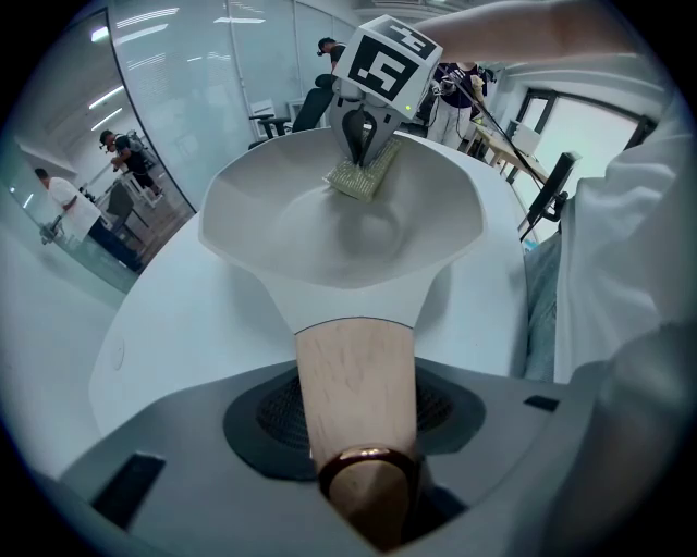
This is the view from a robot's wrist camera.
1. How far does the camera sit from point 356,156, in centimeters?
22.5 centimeters.
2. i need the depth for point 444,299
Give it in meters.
Maybe 0.193 meters.
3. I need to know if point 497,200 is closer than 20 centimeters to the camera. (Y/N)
N
